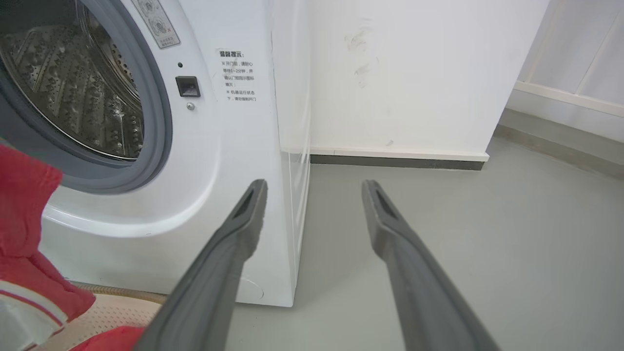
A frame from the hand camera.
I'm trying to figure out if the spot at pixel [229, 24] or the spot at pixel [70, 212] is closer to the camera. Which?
The spot at pixel [229, 24] is the nearer one.
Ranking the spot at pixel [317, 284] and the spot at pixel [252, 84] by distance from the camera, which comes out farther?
The spot at pixel [317, 284] is deeper.
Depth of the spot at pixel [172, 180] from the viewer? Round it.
35 cm.
